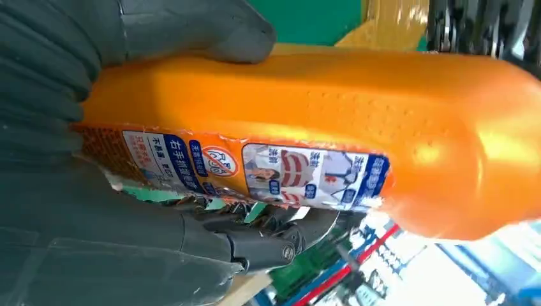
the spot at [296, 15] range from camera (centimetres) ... 36.6
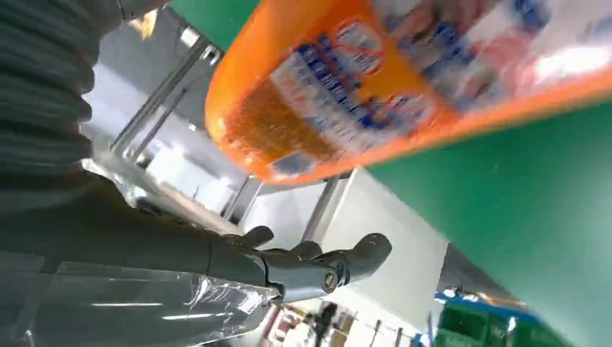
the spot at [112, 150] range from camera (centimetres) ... 80.2
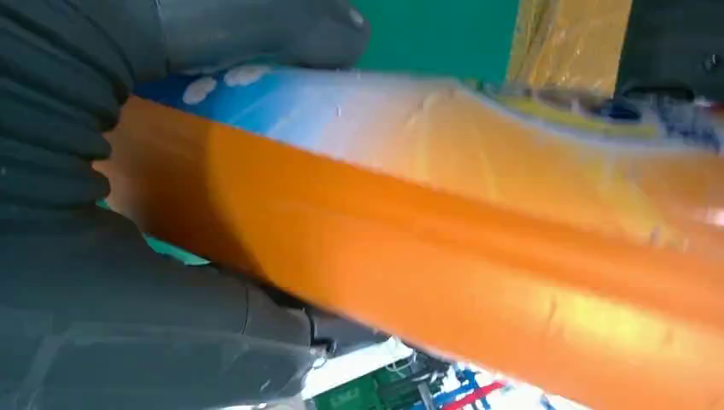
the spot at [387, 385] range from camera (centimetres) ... 214.6
